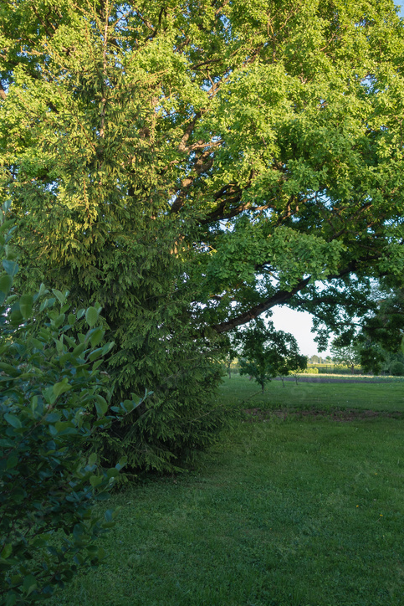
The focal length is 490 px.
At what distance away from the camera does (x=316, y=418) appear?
17.7 metres

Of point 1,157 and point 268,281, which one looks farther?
point 268,281

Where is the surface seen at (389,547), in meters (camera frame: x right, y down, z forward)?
(2.28, 2.96, 6.20)

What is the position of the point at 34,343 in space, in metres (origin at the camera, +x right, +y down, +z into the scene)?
(-0.69, 0.16, 2.09)

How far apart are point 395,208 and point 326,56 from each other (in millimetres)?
5571

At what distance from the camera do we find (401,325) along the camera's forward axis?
17.4 meters

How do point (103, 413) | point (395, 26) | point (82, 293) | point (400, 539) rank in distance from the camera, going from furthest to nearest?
point (395, 26) → point (82, 293) → point (400, 539) → point (103, 413)

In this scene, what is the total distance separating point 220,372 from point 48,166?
5.45 m

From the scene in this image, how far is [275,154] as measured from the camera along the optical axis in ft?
39.4

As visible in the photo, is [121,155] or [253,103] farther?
[253,103]

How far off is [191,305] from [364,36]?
36.2ft

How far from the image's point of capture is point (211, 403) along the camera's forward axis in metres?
9.89

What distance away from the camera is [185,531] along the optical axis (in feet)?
22.3

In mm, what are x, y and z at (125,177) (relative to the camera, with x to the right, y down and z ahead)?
(-1449, -2405, 9316)

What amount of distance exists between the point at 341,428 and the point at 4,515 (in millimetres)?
13965

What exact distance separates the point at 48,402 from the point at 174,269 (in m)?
7.18

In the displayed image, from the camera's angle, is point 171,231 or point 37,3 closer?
point 171,231

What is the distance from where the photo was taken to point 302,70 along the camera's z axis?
14.1 m

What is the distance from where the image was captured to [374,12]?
15608mm

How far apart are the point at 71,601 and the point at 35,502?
3393mm

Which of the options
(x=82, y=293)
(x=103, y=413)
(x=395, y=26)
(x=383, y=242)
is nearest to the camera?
(x=103, y=413)

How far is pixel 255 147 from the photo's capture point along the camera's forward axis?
1202cm

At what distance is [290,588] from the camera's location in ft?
16.9
